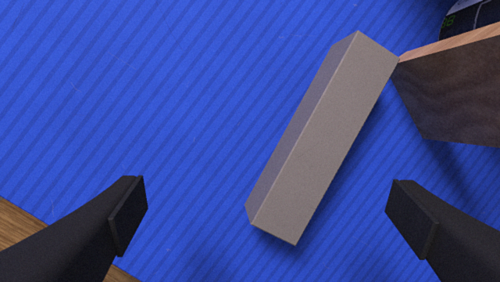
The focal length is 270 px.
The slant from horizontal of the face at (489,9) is 90°.
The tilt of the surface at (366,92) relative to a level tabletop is 0°.
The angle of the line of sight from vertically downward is 9°.
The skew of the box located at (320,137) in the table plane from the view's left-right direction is 61°.
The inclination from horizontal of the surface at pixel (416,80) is 90°.
